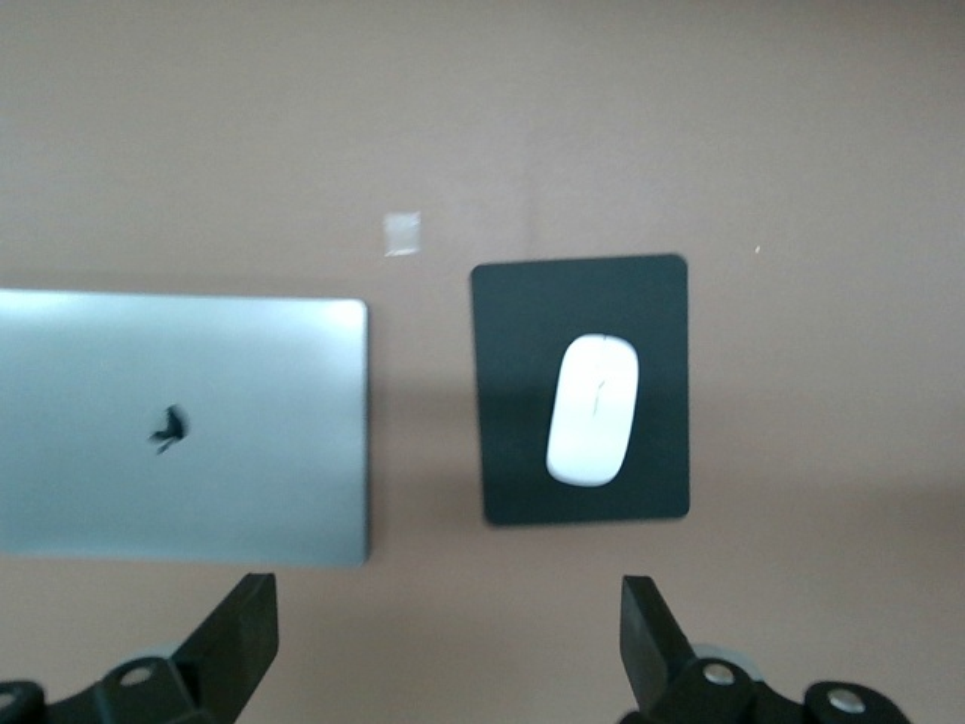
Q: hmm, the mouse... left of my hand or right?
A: In this image, the mouse sits on the gripper's right.
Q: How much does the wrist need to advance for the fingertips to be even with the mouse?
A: The fingertips would draw even with the mouse after a forward move of 289 mm.
